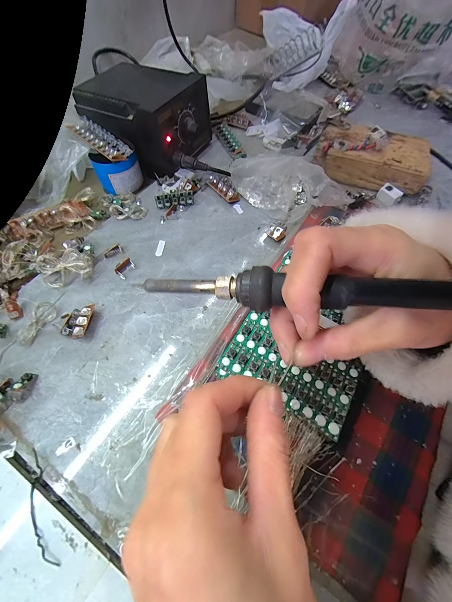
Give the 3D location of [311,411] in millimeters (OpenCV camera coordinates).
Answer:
(59, 77, 174)

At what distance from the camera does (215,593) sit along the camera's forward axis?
6.3 cm

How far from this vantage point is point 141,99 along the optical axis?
28.9 cm

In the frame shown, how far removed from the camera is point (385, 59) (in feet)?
1.41

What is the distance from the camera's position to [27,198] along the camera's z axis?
0.32 m

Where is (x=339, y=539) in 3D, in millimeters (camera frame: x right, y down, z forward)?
(80, 169, 178)

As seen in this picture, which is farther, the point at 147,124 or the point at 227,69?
the point at 227,69

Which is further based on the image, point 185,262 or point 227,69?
point 227,69

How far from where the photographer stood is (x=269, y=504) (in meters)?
0.09

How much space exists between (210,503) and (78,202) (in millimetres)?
344

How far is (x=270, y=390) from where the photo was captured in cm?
11.3

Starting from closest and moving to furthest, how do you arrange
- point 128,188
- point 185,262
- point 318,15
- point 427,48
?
1. point 185,262
2. point 128,188
3. point 427,48
4. point 318,15

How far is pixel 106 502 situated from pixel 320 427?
0.17 metres

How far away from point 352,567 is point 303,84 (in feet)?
2.17

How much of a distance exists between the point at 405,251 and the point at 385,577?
0.717ft

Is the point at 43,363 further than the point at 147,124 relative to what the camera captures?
No

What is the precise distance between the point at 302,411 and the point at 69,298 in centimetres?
24.4

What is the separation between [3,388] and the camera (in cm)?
21.3

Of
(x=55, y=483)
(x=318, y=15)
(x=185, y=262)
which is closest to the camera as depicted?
(x=55, y=483)

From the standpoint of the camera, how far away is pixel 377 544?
177 mm

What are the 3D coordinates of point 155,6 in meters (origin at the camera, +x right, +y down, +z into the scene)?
(-0.123, -0.516, 0.440)

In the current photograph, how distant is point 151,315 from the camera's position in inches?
10.01

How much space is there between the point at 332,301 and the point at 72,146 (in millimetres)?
367
